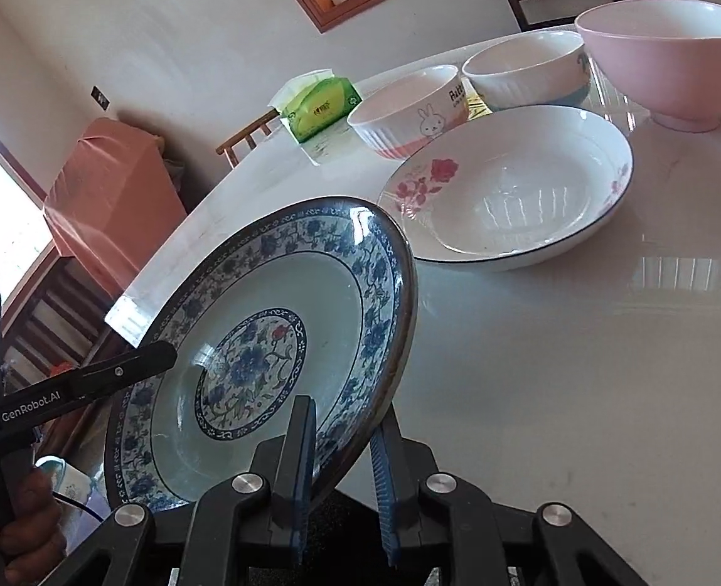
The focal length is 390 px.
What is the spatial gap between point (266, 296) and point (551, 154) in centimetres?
21.8

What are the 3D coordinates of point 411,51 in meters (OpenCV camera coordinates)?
(0.187, -0.833, 1.136)

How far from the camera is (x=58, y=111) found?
2.063 m

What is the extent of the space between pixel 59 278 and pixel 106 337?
0.669 meters

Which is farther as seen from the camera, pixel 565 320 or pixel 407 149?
pixel 407 149

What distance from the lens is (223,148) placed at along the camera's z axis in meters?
1.592

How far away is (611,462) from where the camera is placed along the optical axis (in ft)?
0.353

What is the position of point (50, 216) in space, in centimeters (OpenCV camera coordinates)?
(-198.2, -52.4, 186.6)

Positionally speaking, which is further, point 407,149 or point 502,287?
point 407,149

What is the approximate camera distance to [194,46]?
4.762 ft

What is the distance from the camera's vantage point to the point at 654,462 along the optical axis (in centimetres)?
9.7

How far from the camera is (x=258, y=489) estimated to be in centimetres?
7.5

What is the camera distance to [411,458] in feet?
0.289

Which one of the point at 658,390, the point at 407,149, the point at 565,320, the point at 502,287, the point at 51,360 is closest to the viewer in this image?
the point at 658,390

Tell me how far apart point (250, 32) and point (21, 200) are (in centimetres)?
228.6

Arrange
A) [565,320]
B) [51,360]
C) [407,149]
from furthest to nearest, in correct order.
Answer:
[51,360]
[407,149]
[565,320]

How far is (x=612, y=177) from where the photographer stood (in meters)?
0.179

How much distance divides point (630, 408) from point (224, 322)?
0.714 ft

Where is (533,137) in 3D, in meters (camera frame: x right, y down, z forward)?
(0.126, -0.113, 0.245)

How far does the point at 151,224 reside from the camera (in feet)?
6.717

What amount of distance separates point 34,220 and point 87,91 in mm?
1067

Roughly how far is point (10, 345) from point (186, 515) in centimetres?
306.1

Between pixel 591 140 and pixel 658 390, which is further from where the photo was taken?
pixel 591 140
